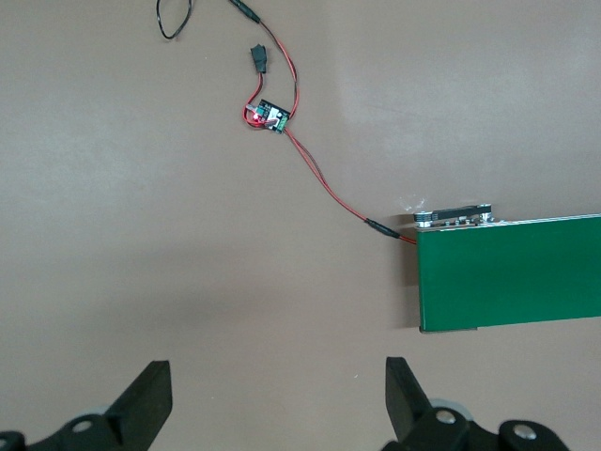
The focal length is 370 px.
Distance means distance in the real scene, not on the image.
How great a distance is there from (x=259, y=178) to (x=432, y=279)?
30.0 centimetres

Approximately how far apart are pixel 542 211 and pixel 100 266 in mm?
718

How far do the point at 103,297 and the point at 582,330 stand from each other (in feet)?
2.625

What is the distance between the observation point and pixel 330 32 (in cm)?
53.6

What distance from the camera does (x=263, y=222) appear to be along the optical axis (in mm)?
581

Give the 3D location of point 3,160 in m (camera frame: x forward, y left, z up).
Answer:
(0.569, 0.473, 0.109)

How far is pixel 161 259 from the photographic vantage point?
1.941 feet

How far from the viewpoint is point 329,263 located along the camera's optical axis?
59.0 cm

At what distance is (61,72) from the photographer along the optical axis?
0.549 meters

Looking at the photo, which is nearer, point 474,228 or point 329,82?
point 474,228

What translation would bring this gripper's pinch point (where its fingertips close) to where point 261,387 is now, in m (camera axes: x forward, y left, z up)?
(0.459, 0.062, -0.209)

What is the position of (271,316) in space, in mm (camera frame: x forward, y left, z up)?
(604, 52, -144)

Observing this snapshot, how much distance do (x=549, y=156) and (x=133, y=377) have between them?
77.1cm

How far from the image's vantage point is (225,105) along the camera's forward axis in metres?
0.555

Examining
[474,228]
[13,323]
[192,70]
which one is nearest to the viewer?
[474,228]

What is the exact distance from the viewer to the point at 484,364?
0.613m

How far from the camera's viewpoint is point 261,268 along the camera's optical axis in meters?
0.592

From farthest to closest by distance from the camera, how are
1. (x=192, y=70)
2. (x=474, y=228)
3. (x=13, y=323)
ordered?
(x=13, y=323) → (x=192, y=70) → (x=474, y=228)

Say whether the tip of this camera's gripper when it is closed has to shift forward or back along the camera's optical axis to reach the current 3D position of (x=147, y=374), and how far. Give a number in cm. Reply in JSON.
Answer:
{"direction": "back", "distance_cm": 3.0}

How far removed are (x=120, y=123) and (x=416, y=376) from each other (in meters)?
0.634

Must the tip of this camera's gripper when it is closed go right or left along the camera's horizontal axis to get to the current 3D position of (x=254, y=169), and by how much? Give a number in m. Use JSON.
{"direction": "left", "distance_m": 0.065}

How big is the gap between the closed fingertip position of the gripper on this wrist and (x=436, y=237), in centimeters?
40.5

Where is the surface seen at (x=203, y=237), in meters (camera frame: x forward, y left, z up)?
(0.586, 0.161, -0.012)

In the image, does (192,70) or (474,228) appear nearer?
(474,228)

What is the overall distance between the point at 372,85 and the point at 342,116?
0.064 m

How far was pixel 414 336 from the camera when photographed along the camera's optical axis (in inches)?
23.89

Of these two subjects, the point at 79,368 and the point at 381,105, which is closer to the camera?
the point at 381,105
